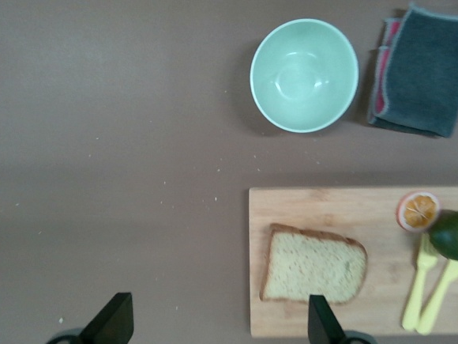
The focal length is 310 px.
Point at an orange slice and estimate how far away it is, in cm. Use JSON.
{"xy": [418, 209], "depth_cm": 41.5}
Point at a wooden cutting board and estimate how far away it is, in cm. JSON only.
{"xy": [360, 213], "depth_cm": 42.2}
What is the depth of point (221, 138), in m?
0.409
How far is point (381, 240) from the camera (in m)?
0.432
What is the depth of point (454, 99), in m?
0.378
